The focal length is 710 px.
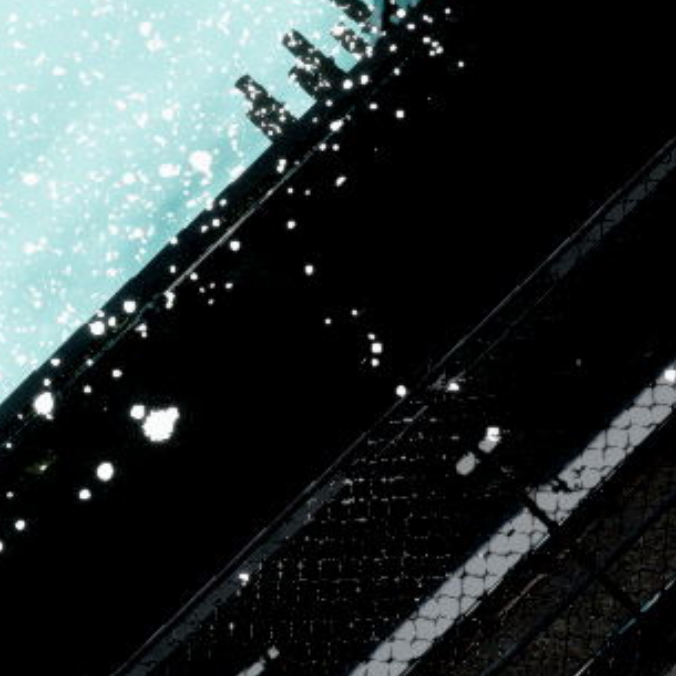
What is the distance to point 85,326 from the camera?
1021 inches

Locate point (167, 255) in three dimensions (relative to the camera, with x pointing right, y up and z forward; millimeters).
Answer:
(-6642, 3165, 26070)

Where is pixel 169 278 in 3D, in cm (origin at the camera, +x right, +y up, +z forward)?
(-668, 237, 2665)

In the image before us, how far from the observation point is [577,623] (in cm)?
573

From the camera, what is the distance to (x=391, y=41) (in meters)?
26.5

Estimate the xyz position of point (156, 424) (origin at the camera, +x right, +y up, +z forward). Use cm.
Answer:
(-97, -43, 365)

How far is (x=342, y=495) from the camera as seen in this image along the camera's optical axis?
339 inches

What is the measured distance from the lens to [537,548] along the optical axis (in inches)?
266

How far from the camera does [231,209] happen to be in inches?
1034

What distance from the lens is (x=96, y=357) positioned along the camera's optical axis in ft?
83.2

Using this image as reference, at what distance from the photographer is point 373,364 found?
14.3 metres

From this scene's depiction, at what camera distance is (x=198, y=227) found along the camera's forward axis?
85.7 feet
